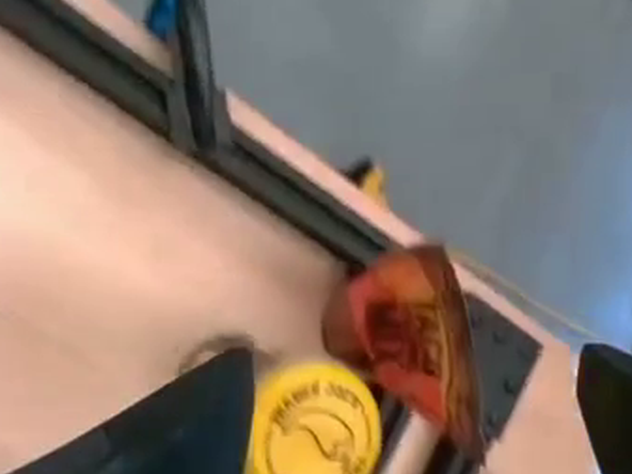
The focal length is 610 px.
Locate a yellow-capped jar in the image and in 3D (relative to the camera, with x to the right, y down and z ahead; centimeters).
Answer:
(313, 435), at (-0.1, 6.7, 20.3)

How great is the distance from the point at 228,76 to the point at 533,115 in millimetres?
756

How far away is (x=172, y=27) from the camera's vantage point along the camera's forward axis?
27.1cm

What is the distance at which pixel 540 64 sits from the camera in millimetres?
1499

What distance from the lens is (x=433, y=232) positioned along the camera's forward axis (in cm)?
136.1

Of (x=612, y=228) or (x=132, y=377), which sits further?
(x=612, y=228)

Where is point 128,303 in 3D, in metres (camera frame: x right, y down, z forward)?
(-0.085, 0.031, 0.285)

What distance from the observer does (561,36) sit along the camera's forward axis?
1.530m

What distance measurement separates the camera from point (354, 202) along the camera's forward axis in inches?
12.60

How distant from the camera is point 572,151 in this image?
1533mm

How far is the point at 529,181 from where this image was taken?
1.474m

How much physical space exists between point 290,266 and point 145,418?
0.784ft

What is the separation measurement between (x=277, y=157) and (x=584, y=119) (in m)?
1.466

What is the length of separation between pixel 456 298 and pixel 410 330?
36mm

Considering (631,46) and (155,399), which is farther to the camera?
(631,46)

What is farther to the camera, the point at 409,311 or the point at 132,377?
the point at 132,377

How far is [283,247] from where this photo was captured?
1.027 ft

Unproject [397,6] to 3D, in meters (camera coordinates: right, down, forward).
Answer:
(0.180, -0.499, 1.347)
